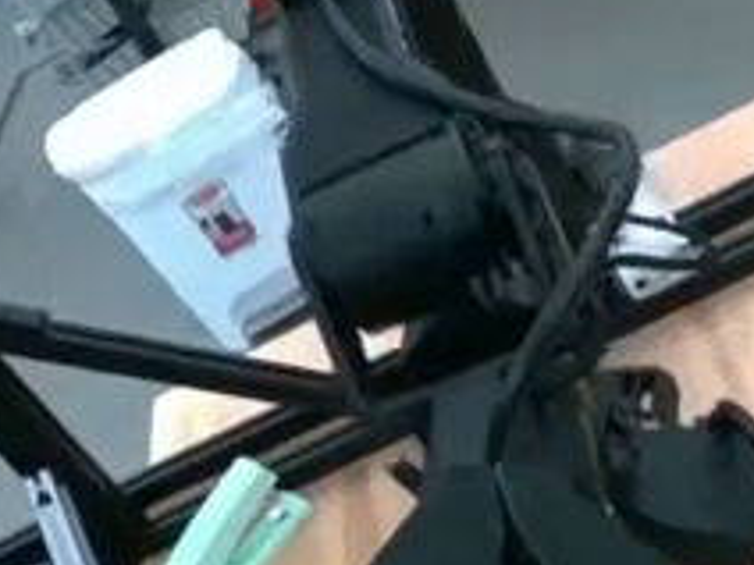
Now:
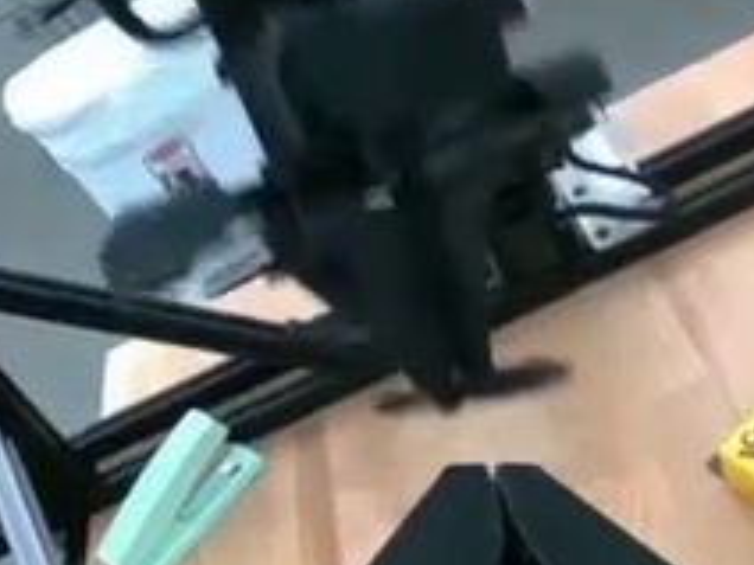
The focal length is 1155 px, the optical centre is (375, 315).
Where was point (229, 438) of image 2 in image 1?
[277, 485]
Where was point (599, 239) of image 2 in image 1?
[638, 290]
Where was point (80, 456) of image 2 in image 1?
[129, 502]
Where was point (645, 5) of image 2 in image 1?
[676, 46]
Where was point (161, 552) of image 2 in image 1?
out of view
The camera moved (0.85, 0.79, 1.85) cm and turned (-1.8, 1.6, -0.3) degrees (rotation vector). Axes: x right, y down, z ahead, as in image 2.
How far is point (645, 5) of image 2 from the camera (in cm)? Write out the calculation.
Same point in image 1: (676, 46)
Lens distortion: small
With the camera's turn undone = (676, 46) rotated by (1.8, -1.6, 0.3) degrees = (645, 11)
Shift in y = 11 − 5 = 6 px, too small to triangulate
Depth ≈ 266.0 cm
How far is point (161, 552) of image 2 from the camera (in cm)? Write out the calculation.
Same point in image 1: out of view, so can't triangulate
Depth ≈ 72.1 cm
